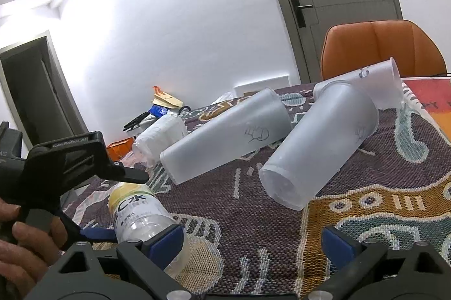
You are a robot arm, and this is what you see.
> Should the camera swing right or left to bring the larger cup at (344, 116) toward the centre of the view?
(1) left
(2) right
2
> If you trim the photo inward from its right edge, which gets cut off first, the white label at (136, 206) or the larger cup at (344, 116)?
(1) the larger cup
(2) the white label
1
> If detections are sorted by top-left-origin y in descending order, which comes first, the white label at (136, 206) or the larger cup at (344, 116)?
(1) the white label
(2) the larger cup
1
